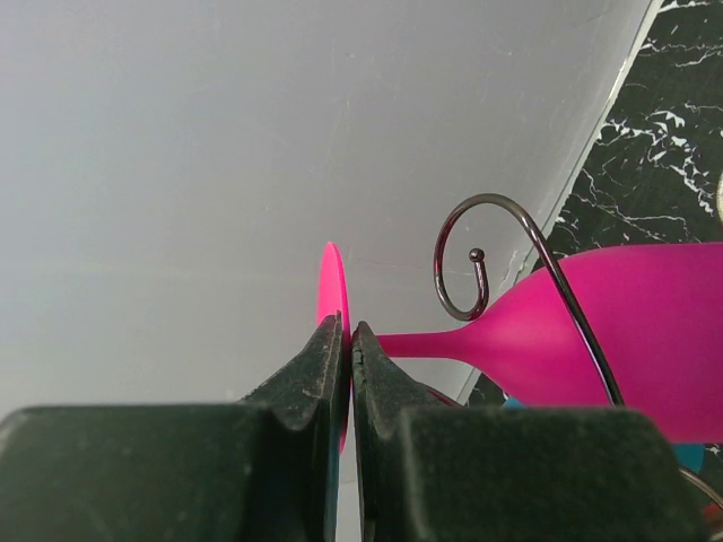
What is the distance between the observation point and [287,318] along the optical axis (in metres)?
0.528

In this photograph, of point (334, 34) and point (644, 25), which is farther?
point (644, 25)

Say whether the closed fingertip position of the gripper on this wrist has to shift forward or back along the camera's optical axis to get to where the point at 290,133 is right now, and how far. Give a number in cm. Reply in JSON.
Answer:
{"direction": "forward", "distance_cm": 27.1}

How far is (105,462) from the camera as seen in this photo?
0.031 m

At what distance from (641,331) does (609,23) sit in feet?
1.490

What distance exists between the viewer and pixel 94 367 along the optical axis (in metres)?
0.476

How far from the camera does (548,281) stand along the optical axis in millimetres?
165

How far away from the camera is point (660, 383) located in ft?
0.476

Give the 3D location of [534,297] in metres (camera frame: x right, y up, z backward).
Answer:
(0.067, -0.009, -0.162)

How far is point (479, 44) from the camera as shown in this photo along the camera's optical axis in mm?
431

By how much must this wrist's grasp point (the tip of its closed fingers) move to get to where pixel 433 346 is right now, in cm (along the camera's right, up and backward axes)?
(3.1, -0.7, -1.2)

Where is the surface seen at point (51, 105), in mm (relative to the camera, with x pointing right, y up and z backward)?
(-243, 135, -352)

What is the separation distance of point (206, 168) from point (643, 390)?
0.381 meters

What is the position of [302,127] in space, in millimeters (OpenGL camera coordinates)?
(-49, 140, -420)

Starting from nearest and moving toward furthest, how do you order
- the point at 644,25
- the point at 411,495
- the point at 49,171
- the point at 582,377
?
the point at 411,495 → the point at 582,377 → the point at 49,171 → the point at 644,25

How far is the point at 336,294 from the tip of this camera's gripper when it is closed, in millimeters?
13

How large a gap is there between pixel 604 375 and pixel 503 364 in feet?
0.109

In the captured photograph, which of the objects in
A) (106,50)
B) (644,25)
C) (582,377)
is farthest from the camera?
(644,25)

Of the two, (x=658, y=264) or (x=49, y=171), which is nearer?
(x=658, y=264)

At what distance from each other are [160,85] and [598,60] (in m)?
0.445

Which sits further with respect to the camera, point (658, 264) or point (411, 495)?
point (658, 264)

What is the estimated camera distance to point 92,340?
0.461m

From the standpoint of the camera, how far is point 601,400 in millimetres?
150

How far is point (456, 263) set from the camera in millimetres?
564

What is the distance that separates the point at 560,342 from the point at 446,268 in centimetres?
41.5

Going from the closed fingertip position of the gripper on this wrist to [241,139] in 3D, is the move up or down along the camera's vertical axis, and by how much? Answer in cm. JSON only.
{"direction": "up", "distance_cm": 14.4}

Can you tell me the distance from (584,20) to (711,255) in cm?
40.0
